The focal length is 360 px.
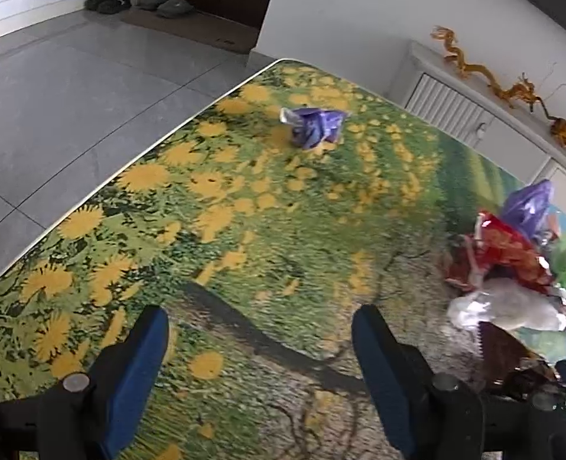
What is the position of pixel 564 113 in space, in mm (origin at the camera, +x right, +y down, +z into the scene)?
(1188, -465, 1118)

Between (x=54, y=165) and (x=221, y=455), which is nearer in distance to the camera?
(x=221, y=455)

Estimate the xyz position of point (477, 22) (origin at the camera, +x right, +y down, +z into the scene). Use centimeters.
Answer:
(74.8, -76.5, 105.7)

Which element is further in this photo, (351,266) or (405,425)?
(351,266)

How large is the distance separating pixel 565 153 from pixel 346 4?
3.360 feet

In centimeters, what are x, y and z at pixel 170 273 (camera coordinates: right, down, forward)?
(-5.9, 2.3, 18.5)

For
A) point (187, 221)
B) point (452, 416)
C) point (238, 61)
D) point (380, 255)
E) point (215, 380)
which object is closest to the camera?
point (452, 416)

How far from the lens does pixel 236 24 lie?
1905 millimetres

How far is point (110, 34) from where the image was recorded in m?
1.447

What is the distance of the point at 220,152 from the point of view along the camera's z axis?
0.879ft

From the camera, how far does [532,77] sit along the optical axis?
1094 millimetres

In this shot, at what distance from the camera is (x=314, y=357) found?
17.8 cm

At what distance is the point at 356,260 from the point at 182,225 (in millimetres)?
112

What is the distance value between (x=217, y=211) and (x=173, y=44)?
5.315ft

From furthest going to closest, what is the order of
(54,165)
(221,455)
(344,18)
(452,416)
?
1. (344,18)
2. (54,165)
3. (221,455)
4. (452,416)

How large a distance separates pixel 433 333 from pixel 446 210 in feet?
0.472

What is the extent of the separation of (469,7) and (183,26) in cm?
143.6

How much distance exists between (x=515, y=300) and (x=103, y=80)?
54.64 inches

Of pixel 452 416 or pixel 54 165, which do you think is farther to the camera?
pixel 54 165

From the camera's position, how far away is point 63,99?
3.314 feet

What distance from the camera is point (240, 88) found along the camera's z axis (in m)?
0.350

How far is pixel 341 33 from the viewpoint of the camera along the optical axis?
1.298 metres

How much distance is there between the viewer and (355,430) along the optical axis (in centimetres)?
15.5
